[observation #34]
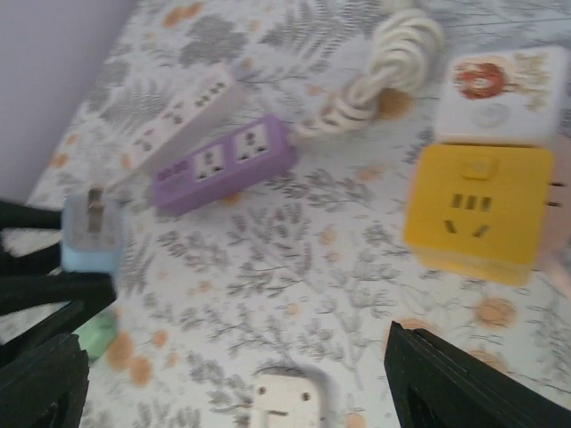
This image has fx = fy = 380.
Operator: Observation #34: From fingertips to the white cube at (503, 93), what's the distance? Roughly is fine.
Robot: 20 cm
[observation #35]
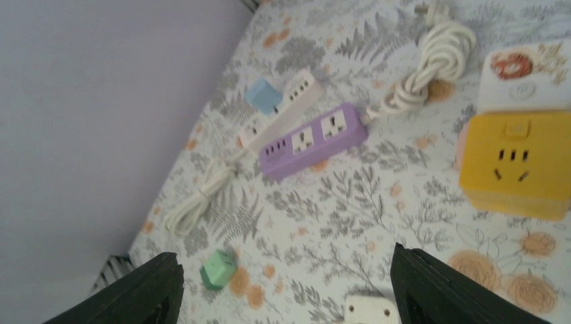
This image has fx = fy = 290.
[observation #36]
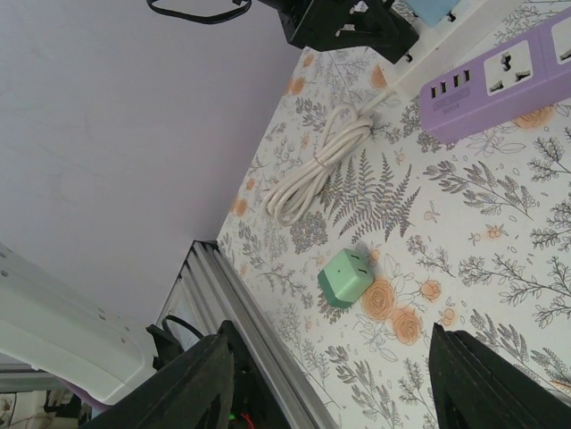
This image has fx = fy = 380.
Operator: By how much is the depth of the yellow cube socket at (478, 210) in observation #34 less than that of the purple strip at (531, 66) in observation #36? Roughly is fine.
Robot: 8 cm
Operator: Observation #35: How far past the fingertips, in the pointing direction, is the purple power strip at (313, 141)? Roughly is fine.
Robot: 30 cm
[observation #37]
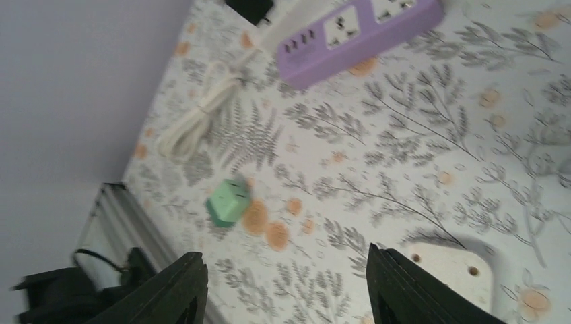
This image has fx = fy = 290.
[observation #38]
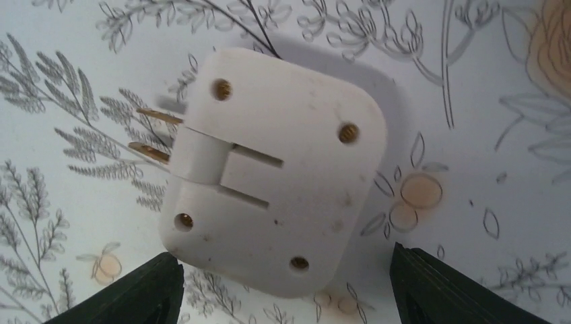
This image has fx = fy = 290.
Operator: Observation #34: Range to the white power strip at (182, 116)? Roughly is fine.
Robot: 44 cm
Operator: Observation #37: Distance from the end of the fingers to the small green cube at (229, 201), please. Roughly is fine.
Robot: 25 cm
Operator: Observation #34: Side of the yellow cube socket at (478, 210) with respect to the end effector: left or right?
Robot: Right
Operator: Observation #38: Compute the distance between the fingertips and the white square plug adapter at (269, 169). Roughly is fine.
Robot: 4 cm
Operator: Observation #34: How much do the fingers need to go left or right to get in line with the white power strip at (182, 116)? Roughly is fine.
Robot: Left 7 cm
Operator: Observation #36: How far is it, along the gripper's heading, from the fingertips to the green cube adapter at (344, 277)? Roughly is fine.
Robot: 23 cm
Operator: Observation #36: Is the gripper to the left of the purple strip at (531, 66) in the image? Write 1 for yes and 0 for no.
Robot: 1
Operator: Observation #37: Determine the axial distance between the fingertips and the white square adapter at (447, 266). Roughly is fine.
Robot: 8 cm
